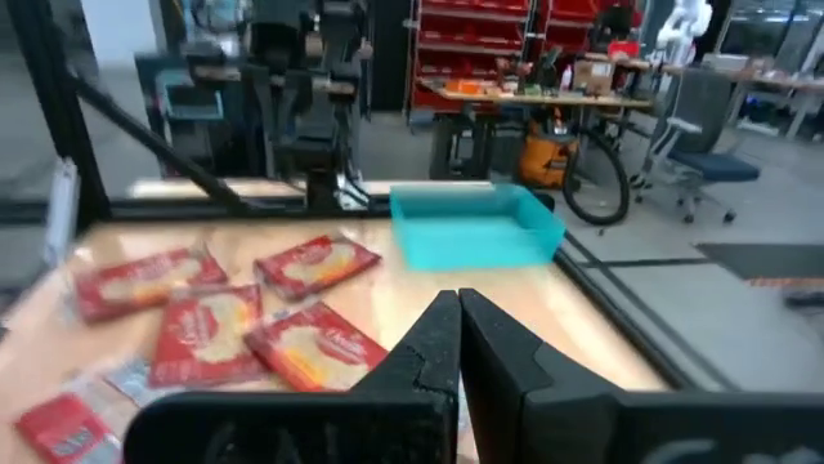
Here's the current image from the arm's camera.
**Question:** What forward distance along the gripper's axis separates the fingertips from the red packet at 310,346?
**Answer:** 0.221 meters from the fingertips.

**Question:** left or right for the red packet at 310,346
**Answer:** Left!

